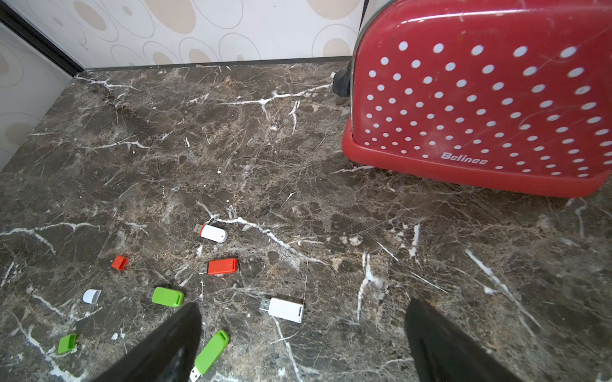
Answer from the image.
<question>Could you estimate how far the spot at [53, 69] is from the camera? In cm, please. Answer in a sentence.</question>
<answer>Looking through the camera, the spot at [53, 69] is about 60 centimeters away.</answer>
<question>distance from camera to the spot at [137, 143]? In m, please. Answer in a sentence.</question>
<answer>From the lens, the spot at [137, 143] is about 0.43 meters away.</answer>
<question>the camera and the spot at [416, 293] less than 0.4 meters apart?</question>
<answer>Yes</answer>
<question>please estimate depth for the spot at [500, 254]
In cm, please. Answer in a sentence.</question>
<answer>In this image, the depth of the spot at [500, 254] is roughly 24 centimeters.</answer>
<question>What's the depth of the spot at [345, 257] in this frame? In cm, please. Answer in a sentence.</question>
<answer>The z-distance from the camera to the spot at [345, 257] is 27 centimeters.</answer>
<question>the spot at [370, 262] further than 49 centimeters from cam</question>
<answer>No</answer>
